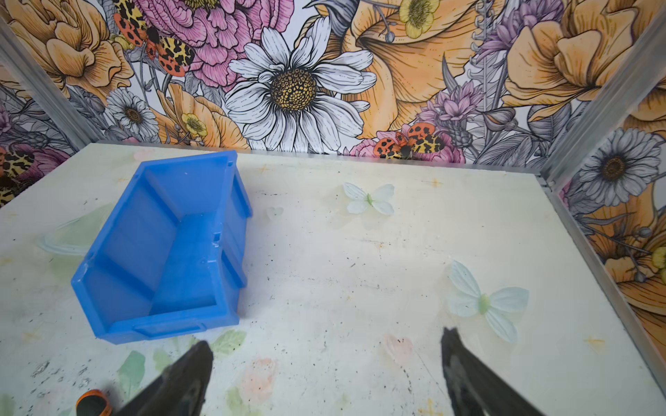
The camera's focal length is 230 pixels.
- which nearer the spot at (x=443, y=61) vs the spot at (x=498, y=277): spot at (x=498, y=277)
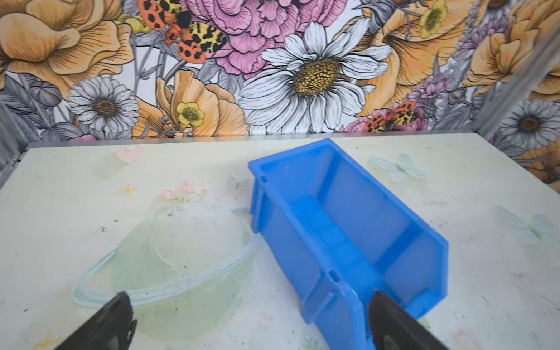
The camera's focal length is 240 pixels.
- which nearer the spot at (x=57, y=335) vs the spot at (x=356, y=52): spot at (x=57, y=335)
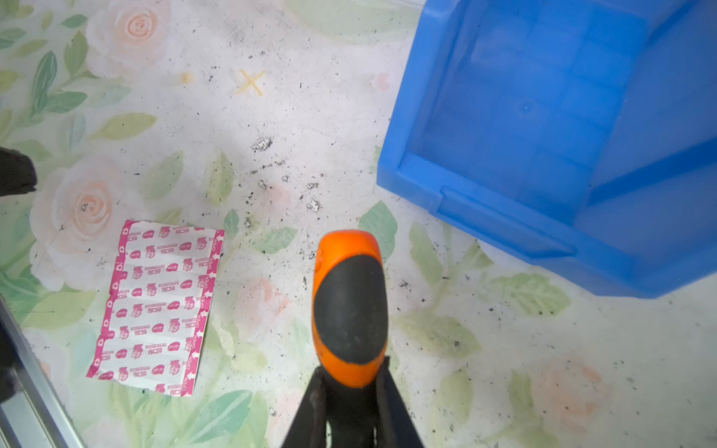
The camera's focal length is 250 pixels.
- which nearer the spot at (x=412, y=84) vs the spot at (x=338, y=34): spot at (x=412, y=84)
